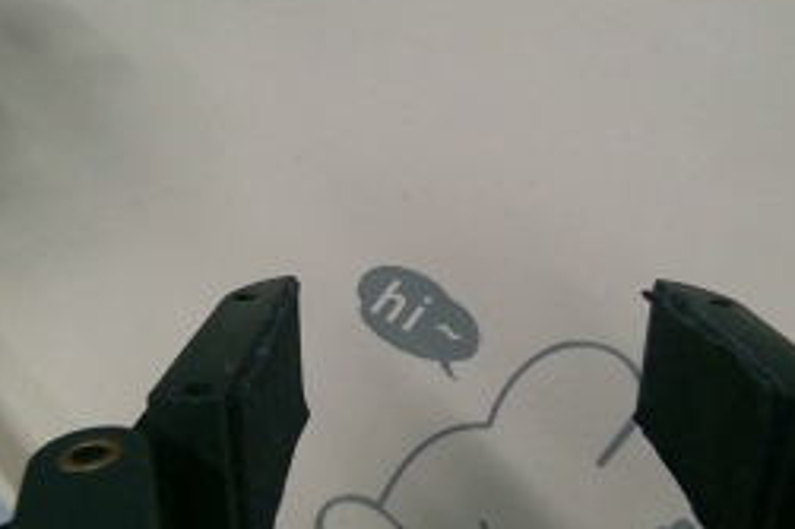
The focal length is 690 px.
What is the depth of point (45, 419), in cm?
15.0
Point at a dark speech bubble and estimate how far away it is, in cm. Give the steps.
Pixel: (413, 315)
Opposite edges: (361, 278), (475, 354)
Size in pixels = sqrt((475 - 361)^2 + (354 - 278)^2) = 137 px
Actual size: about 3.3 cm
Distance = focal length * actual size / size in pixels = 690 * 3.3 / 137 = 16.6 cm
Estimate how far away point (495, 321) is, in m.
0.15
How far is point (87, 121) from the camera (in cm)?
19.8
